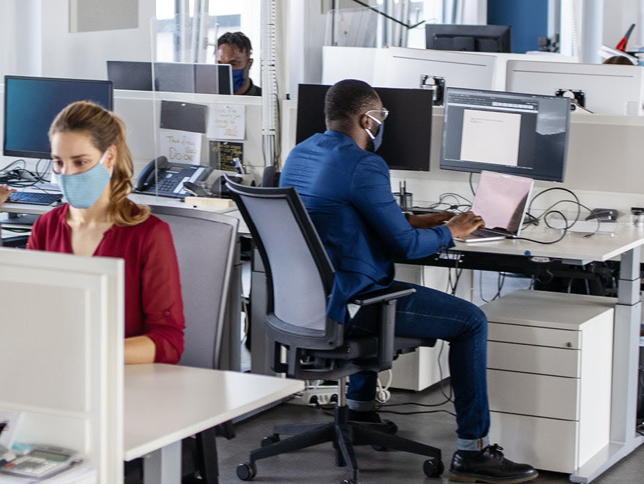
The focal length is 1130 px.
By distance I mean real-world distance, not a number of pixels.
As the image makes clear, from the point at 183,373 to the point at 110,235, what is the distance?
364 mm

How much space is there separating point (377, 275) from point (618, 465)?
3.49 ft

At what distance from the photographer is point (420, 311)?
3366 mm

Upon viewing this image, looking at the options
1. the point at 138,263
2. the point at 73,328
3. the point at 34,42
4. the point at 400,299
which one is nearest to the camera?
the point at 73,328

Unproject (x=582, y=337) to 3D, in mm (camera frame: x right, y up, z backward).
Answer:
(786, -289, -3434)

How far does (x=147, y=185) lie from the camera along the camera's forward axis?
14.6 ft

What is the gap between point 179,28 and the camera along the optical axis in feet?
16.7

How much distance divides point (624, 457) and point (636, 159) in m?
1.00

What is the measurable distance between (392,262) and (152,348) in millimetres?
1333

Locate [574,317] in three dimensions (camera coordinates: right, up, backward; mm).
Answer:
(783, -232, -3521)

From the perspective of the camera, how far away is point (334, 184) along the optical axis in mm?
3267

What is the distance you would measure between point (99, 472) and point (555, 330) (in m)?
2.11

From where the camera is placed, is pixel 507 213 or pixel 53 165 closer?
pixel 53 165

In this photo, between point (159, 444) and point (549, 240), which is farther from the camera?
point (549, 240)

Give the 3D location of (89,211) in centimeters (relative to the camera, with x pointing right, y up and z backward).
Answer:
(-50, 7, -238)

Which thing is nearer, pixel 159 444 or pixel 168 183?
pixel 159 444

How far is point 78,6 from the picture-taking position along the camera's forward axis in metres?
4.38

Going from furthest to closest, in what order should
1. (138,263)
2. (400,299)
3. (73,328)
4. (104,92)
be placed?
(104,92) → (400,299) → (138,263) → (73,328)

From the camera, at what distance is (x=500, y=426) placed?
3568 millimetres

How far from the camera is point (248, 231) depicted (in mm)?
3816

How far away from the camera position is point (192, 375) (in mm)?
2137

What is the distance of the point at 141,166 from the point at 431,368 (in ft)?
4.74

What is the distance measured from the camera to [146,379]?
2093 millimetres
